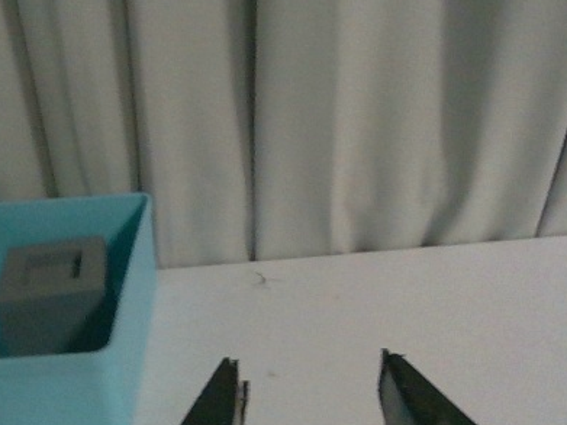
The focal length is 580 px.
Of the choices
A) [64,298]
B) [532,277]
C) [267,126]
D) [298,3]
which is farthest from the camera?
[532,277]

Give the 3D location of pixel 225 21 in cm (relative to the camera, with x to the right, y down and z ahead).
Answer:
(-5.3, -17.3, 52.6)

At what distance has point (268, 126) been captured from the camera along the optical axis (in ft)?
1.86

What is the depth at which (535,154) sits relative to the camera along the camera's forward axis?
617 millimetres

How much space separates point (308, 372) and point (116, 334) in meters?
0.18

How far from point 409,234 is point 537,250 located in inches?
5.60

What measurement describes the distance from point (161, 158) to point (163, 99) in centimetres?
6.1

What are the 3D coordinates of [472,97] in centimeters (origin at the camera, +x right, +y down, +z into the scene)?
(18.4, -11.2, 58.6)

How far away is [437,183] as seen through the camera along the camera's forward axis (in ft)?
2.12

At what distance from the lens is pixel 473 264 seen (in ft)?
2.11

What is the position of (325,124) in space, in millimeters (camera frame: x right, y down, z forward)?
(40, -86, 572)

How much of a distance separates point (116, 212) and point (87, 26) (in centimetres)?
17.9

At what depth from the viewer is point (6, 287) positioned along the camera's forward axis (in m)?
0.47

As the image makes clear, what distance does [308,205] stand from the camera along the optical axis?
2.043ft

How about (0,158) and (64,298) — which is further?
(0,158)

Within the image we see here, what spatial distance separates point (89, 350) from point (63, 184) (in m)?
0.18

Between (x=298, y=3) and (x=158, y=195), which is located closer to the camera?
(x=298, y=3)

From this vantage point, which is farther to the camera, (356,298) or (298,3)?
(356,298)

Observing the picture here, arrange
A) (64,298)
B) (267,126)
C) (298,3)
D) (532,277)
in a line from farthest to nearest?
1. (532,277)
2. (267,126)
3. (298,3)
4. (64,298)

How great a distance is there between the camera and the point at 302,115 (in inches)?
22.24

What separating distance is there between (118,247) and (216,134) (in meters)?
0.15

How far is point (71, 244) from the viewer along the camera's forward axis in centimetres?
52.8

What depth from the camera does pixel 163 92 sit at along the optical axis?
20.98 inches
